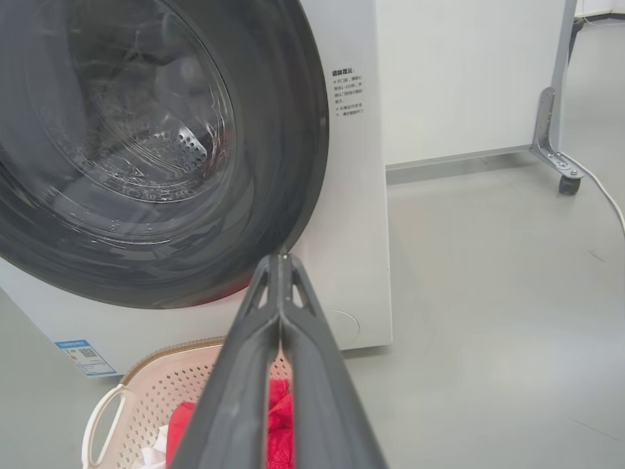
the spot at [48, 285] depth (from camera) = 48.7 centimeters
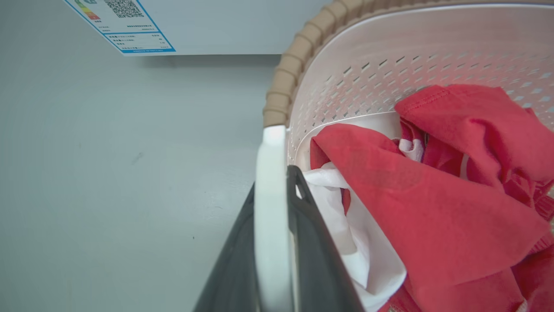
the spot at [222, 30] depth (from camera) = 22.3 centimeters
